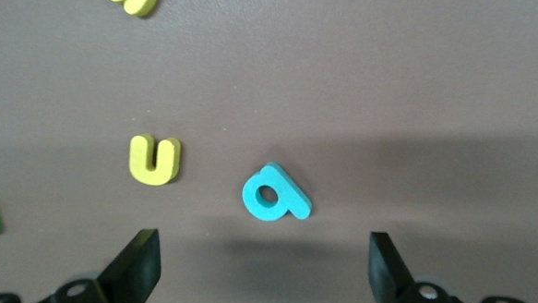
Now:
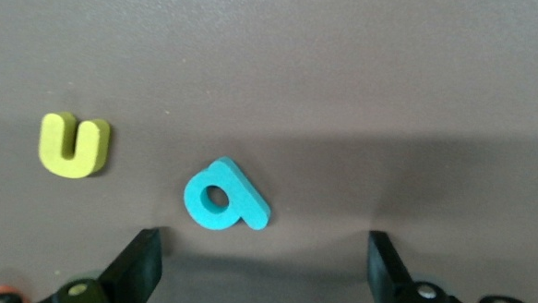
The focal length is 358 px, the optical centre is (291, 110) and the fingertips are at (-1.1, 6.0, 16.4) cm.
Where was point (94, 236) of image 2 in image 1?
[173, 230]
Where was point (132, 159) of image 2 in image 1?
[199, 168]
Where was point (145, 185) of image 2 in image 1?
[210, 187]
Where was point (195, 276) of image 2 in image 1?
[252, 259]
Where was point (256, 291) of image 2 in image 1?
[303, 269]
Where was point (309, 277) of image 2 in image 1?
[346, 257]
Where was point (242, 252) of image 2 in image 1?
[290, 238]
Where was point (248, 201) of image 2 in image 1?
[293, 196]
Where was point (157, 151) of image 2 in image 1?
[218, 160]
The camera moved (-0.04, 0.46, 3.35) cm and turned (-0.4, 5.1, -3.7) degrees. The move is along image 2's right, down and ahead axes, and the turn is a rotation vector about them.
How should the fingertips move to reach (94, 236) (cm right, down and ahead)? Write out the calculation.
Match in image 1: (173, 230)
Lens distortion: small
With the camera's turn undone = (173, 230) rotated by (0.4, -5.1, 3.7) degrees = (129, 222)
Parallax in x = 129 − 94 = 35 px
Pixels from centre = 129 − 291 = -162 px
Depth = (focal length × move right − pixels from centre × move ahead) ÷ parallax = (358 × (-0.04) − (-162) × 3.35) ÷ 35 = (-14.32 − (-542.7)) ÷ 35 = 528.38 ÷ 35 = 15.1 cm
Right of the camera = (x − centre x) × depth ÷ focal length = (94 − 291) × 15.1 ÷ 358 = -8.3 cm
Down from the camera = (y − centre y) × depth ÷ focal length = (236 − 110) × 15.1 ÷ 358 = 5.3 cm
Offset = (right, down, depth) − fingertips = (-8.3, 5.3, 15.1) − (-1.1, 6.0, 16.4) = (-7.2, -0.7, -1.3) cm
Is that point where the fingertips would close? no
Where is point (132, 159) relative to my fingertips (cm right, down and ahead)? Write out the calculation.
Match in image 1: (199, 168)
Lens distortion: small
With the camera's turn undone = (199, 168) rotated by (0.4, -5.1, 3.7) degrees = (161, 160)
Parallax in x = 161 − 132 = 29 px
Pixels from centre = 161 − 291 = -130 px
Depth = (focal length × move right − pixels from centre × move ahead) ÷ parallax = (358 × (-0.04) − (-130) × 3.35) ÷ 29 = (-14.32 − (-435.5)) ÷ 29 = 421.18 ÷ 29 = 14.5 cm
Right of the camera = (x − centre x) × depth ÷ focal length = (132 − 291) × 14.5 ÷ 358 = -6.4 cm
Down from the camera = (y − centre y) × depth ÷ focal length = (159 − 110) × 14.5 ÷ 358 = 2.0 cm
Offset = (right, down, depth) − fingertips = (-6.4, 2.0, 14.5) − (-1.1, 6.0, 16.4) = (-5.3, -4.0, -1.9) cm
Is that point where the fingertips would close? no
